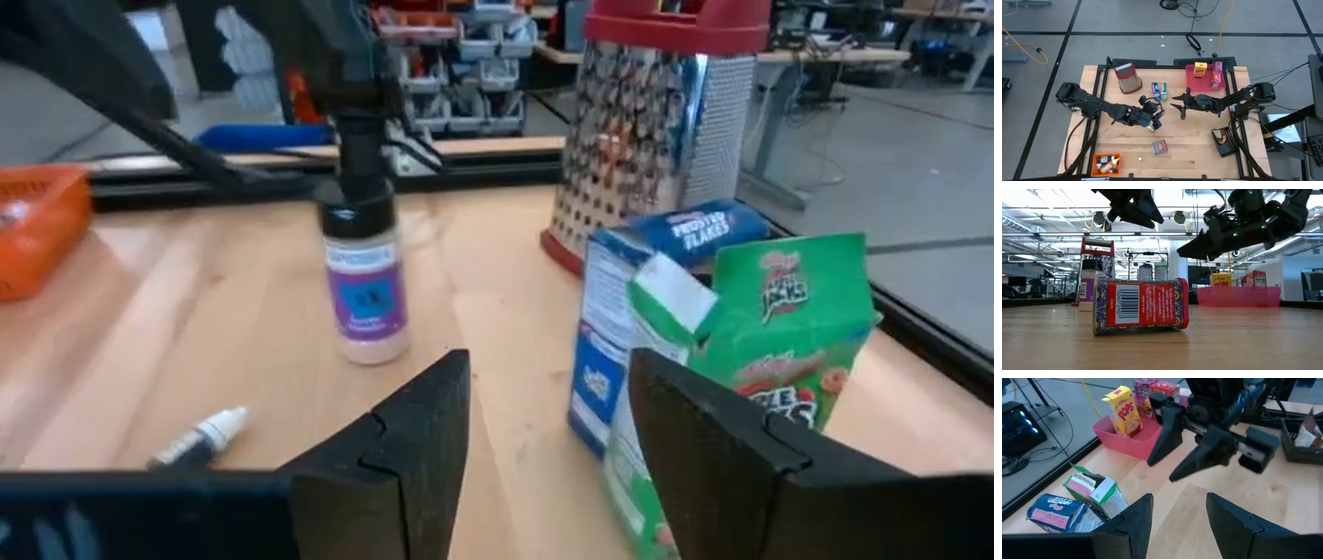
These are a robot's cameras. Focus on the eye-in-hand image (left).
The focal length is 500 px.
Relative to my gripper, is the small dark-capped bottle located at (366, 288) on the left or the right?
left
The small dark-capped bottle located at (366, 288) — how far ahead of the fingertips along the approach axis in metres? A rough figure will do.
0.17 meters
